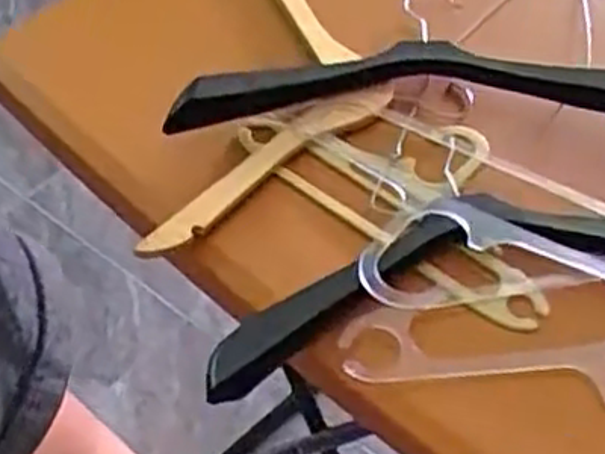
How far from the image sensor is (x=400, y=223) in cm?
70.9

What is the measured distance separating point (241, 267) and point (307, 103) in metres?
0.16

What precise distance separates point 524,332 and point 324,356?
14.3 centimetres

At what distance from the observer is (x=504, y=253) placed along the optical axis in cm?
70.1

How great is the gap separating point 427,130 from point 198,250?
0.684ft

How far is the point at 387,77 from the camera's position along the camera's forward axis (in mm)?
827

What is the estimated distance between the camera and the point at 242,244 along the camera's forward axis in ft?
2.36

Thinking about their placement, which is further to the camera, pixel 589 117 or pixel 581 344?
pixel 589 117

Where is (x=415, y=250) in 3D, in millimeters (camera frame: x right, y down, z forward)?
(83, 17, 710)

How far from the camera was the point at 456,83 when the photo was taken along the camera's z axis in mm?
815

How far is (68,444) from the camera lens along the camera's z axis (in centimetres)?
35.7

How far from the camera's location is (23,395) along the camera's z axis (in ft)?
0.99

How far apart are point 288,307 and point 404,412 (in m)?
0.11

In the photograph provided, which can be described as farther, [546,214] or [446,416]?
[546,214]

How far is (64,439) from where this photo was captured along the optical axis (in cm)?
35.5

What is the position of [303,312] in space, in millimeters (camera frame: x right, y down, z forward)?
(1, 59, 674)

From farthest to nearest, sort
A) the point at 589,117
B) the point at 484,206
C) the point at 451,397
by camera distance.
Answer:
the point at 589,117
the point at 484,206
the point at 451,397

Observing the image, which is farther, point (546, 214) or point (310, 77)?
point (310, 77)

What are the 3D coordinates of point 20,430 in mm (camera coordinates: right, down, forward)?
(-87, 63, 304)

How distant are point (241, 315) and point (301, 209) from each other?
0.328 feet

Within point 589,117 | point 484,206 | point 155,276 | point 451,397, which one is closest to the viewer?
point 451,397

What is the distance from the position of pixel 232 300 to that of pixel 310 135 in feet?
0.53

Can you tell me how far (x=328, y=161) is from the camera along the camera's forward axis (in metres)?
0.78
